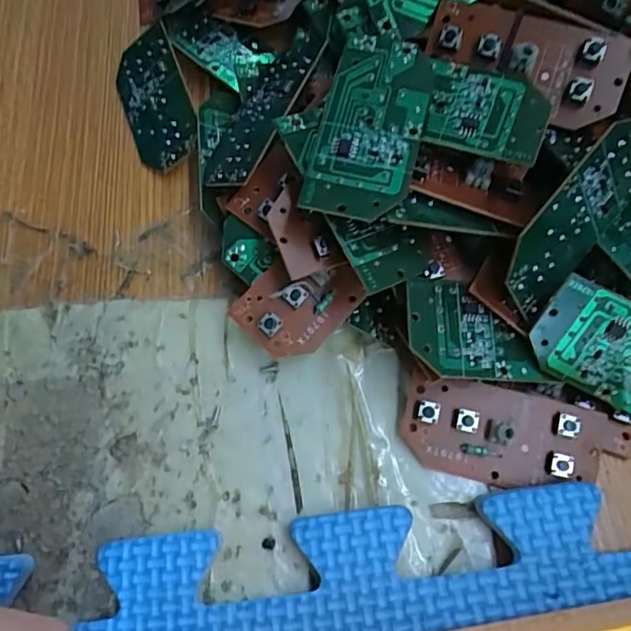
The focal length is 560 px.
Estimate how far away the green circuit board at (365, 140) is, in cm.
16.4
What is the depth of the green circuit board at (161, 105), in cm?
21.5
